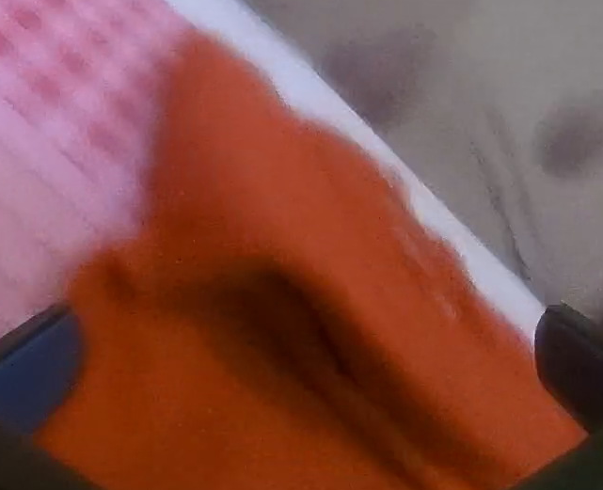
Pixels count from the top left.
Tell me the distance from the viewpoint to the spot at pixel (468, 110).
I'd say 17.8 in.

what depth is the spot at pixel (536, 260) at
The depth is 20.7 in.

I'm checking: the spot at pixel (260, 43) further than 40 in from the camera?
no

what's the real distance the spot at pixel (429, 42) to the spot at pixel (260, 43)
My estimate is 4.2 in.

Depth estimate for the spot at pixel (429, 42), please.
Approximately 16.6 in.

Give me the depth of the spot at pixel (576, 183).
Roughly 18.9 in.

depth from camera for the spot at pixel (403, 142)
18.6 in from the camera.

